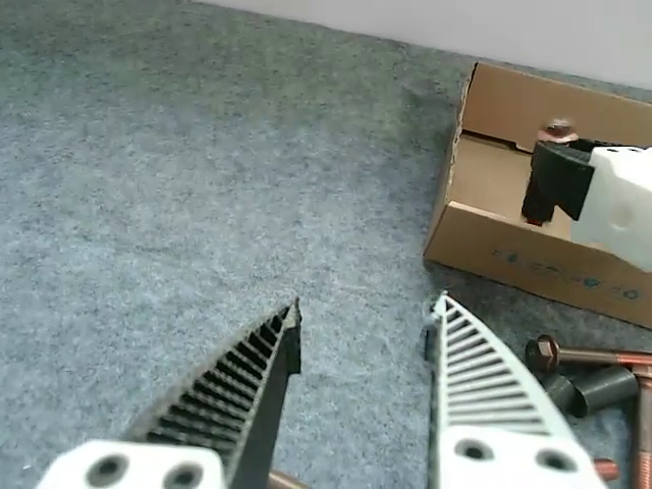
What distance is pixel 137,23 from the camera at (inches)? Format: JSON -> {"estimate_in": 16.6}
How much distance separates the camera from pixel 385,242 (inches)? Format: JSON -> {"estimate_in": 11.6}
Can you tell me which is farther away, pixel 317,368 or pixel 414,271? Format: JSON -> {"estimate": "pixel 414,271"}
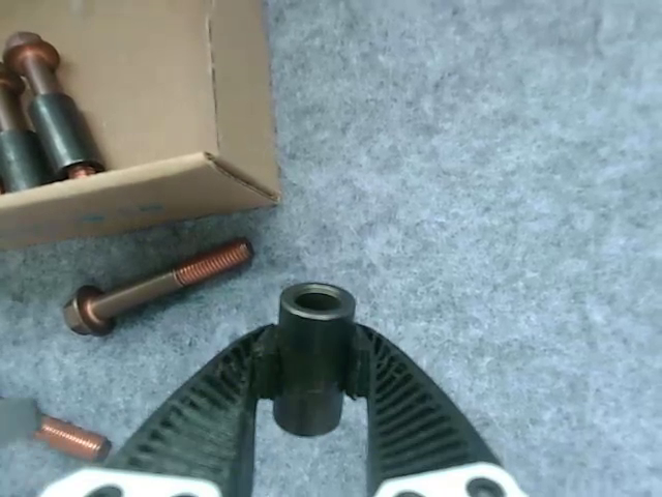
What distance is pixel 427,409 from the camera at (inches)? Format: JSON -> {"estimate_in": 3.6}
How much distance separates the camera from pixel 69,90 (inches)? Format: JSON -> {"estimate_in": 8.0}
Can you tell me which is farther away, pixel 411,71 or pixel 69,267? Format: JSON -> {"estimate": "pixel 69,267"}
